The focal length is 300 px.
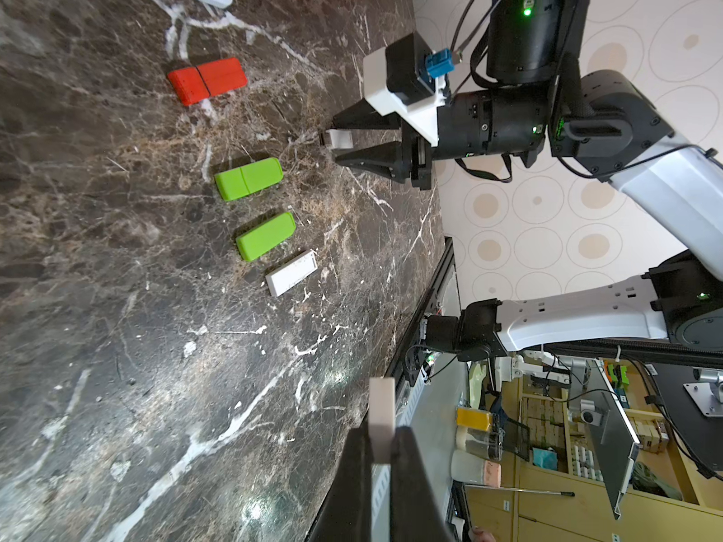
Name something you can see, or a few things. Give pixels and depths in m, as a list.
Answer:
- cream cap (382, 404): 0.090 m
- white drive (290, 280): 0.265 m
- red drive (207, 80): 0.201 m

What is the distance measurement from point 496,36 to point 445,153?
9.4cm

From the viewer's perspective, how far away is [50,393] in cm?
14.4

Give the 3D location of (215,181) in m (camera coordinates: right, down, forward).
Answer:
(-0.099, -0.057, 0.214)

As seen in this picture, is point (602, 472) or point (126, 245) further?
point (602, 472)

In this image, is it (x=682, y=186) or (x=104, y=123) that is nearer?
(x=104, y=123)

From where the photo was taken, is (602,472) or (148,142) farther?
(602,472)

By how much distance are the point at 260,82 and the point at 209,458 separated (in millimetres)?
262

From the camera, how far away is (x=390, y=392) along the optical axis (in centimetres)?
9.2

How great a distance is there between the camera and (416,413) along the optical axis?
0.540 m

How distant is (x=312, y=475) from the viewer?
0.299m

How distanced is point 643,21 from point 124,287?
78.2 centimetres

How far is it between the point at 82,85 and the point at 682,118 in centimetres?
80.7

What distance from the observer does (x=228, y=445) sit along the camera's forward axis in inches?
8.67

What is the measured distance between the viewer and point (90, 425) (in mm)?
156

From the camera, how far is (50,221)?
14.5 cm

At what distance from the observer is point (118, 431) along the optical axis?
16.6 centimetres

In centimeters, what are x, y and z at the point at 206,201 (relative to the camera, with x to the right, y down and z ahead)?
(-10.2, -4.3, 20.8)
